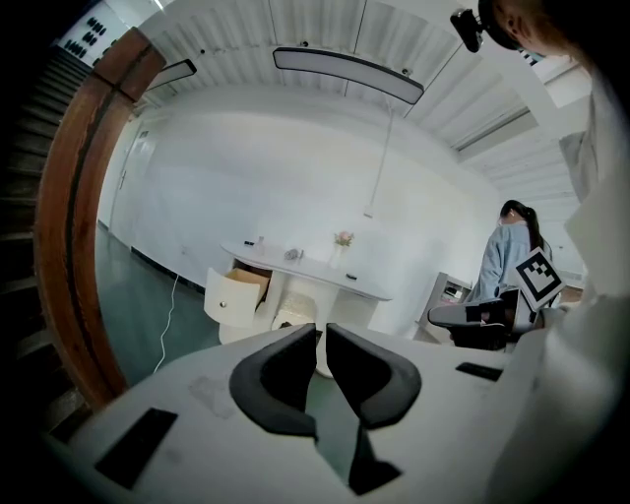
[INFO] spatial distance the surface at (396, 146) to the surface at (344, 229): 1.06 m
[INFO] camera-to-surface at (428, 325) distance: 1.22 m
[INFO] distance from camera to the surface at (344, 229): 1.31 m
